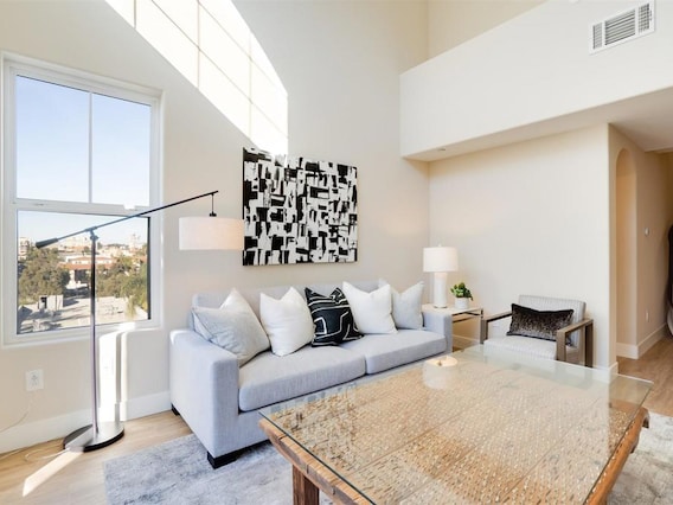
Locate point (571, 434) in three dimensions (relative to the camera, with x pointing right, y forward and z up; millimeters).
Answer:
(953, 1450, -736)

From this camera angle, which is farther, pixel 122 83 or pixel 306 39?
pixel 306 39

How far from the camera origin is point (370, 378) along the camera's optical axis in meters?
2.60

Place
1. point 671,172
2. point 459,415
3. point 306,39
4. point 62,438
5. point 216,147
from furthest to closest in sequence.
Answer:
point 671,172
point 306,39
point 216,147
point 62,438
point 459,415

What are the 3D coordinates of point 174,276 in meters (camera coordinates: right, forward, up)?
(-1.21, 2.81, -0.18)

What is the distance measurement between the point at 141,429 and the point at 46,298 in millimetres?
1057

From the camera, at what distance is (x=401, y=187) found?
4.37 metres

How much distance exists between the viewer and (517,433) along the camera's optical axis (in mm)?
1457

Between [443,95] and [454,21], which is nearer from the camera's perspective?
[443,95]

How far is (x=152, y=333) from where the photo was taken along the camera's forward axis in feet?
8.94

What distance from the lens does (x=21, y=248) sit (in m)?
2.38

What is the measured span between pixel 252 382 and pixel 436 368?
1103 millimetres

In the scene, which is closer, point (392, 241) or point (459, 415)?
point (459, 415)

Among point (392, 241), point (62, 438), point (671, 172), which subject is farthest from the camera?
point (671, 172)

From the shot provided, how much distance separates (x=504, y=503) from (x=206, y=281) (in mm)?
2491

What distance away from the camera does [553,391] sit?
189cm

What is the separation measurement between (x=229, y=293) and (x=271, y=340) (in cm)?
53

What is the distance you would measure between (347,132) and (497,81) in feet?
4.93

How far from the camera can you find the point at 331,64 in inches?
149

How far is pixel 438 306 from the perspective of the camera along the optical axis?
388 centimetres

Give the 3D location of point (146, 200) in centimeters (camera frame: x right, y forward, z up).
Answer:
(-142, 282, 39)

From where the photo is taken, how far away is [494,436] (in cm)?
143

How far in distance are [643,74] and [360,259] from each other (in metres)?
2.75
